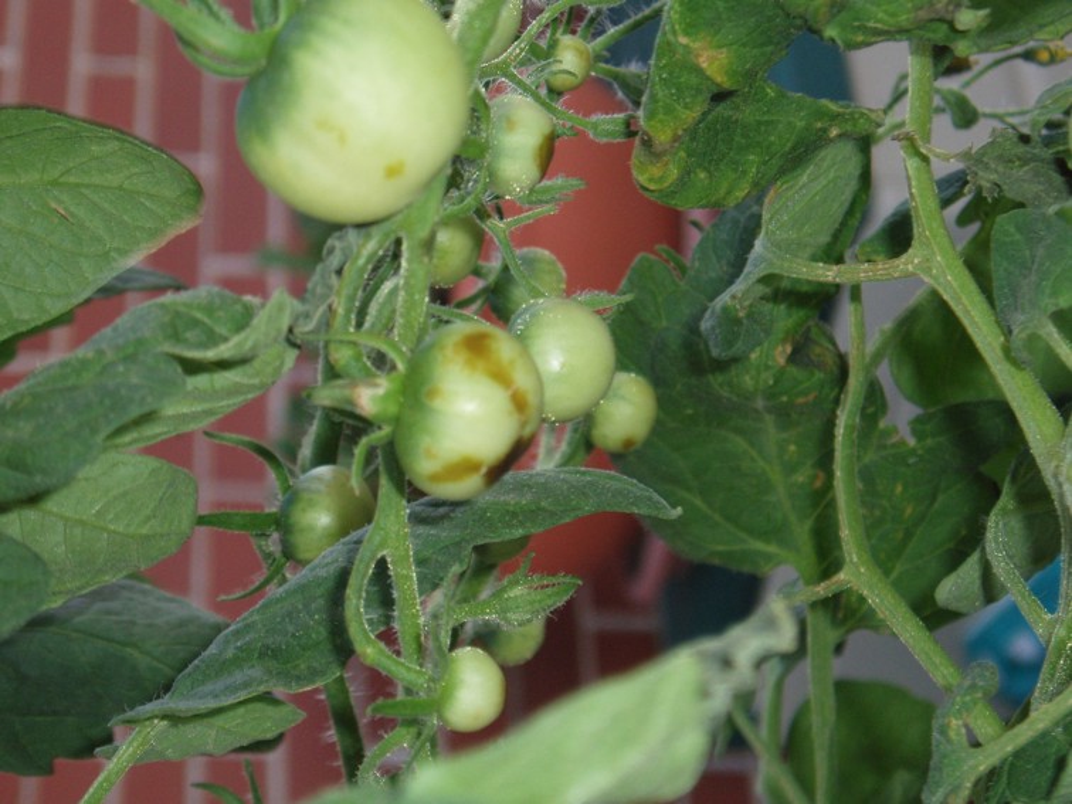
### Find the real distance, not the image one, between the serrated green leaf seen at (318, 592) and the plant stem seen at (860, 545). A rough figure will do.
From the serrated green leaf seen at (318, 592) to the plant stem seen at (860, 545) it is 10 centimeters.

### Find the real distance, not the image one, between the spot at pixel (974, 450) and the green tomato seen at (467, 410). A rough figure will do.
From the spot at pixel (974, 450) to the green tomato seen at (467, 410) it is 17 centimeters.

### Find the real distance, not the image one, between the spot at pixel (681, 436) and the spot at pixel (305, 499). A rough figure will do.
From the spot at pixel (681, 436) to the spot at pixel (305, 499) it is 11 centimeters.

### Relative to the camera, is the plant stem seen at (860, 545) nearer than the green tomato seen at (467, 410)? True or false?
false

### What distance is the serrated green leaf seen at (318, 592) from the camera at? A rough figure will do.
The serrated green leaf seen at (318, 592) is at a depth of 32 centimeters.

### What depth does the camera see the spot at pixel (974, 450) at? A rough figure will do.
From the lens, the spot at pixel (974, 450) is about 40 centimeters away.

